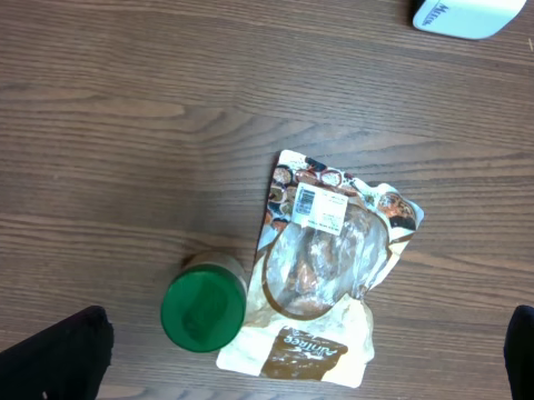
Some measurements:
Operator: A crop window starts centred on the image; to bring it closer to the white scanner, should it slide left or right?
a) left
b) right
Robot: b
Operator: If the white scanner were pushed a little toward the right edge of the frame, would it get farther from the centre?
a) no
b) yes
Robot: b
